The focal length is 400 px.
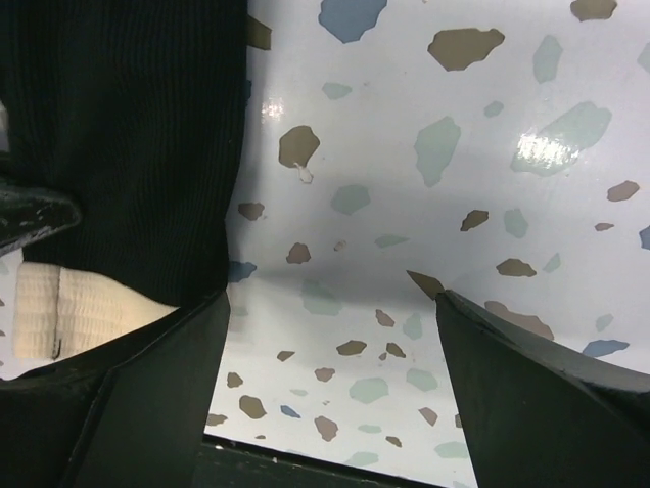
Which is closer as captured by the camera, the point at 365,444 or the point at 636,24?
the point at 636,24

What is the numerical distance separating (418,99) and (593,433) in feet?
0.31

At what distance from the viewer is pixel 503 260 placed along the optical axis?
140 millimetres

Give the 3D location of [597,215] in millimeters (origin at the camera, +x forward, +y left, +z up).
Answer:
(126, -87, 9)

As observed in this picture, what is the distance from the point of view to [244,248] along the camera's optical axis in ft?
0.52

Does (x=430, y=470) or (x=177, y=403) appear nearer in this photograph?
(x=177, y=403)

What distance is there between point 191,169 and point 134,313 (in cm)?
6.2

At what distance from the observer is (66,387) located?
0.06 meters

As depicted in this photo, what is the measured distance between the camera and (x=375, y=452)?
0.21 meters

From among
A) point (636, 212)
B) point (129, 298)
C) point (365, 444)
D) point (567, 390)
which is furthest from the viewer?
point (365, 444)

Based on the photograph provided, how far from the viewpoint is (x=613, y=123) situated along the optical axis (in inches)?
4.39

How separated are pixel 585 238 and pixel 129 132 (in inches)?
5.95

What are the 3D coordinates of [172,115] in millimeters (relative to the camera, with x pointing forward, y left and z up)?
(120, 45, 38)

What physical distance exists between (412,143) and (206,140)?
6.4cm

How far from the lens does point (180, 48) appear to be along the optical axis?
11.0cm

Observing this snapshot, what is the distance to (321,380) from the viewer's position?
0.627 ft

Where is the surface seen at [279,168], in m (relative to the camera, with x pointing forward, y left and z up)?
(0.139, 0.016, 0.026)

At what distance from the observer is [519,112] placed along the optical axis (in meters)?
0.12

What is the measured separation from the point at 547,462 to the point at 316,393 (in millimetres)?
137

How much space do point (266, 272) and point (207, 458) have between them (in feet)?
0.50

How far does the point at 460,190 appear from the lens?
0.13 m

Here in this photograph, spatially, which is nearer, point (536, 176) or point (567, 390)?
point (567, 390)

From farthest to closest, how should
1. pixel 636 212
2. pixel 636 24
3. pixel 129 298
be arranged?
pixel 129 298, pixel 636 212, pixel 636 24
